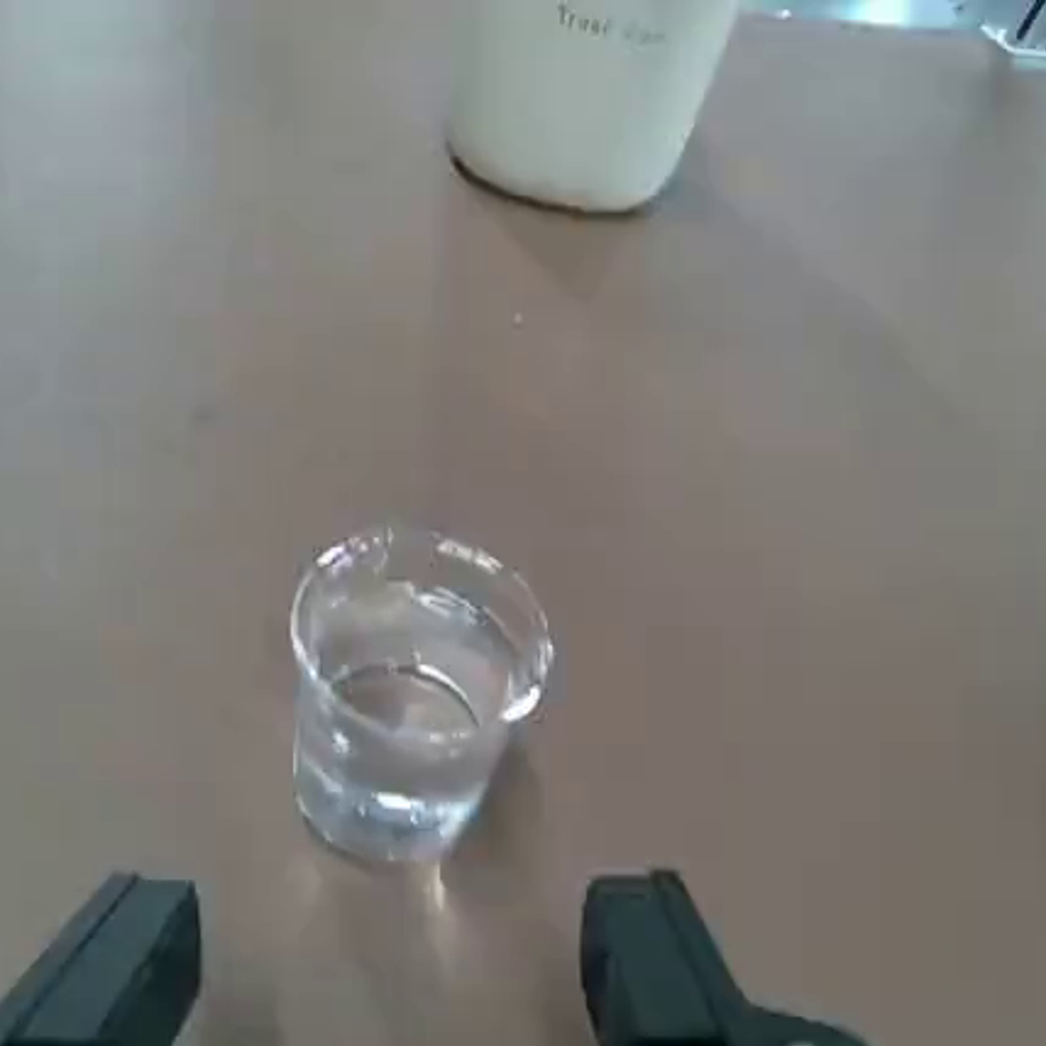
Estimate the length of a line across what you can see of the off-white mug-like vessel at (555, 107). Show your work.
Real size: about 12.2 cm
Edges: (450, 107), (700, 107)
Apparent size = 700 - 450 = 250 px
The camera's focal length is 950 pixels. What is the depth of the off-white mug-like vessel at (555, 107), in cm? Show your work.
Depth = focal length * real size / apparent size = 950 * 12.2 / 250 = 46.4 cm
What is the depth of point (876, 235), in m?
0.536
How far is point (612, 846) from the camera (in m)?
0.265
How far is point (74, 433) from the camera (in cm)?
33.0
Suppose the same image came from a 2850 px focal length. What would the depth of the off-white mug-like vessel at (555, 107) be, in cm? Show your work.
Depth = focal length * real size / apparent size = 2850 * 12.2 / 250 = 139.1 cm
